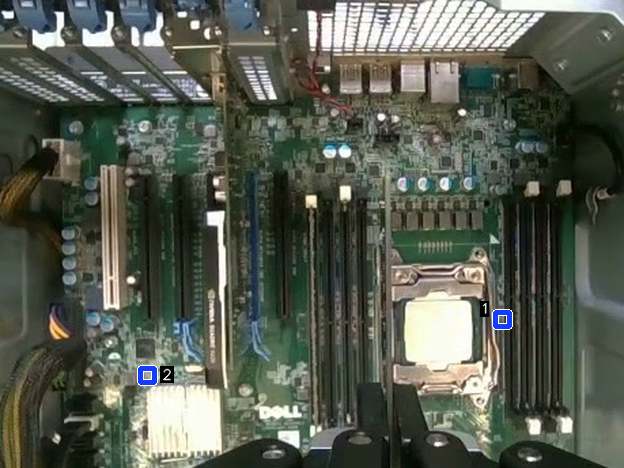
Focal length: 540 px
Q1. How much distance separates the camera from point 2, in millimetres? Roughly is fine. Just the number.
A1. 339

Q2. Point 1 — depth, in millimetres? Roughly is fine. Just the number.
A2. 336

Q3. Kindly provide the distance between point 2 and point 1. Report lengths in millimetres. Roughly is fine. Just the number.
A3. 227

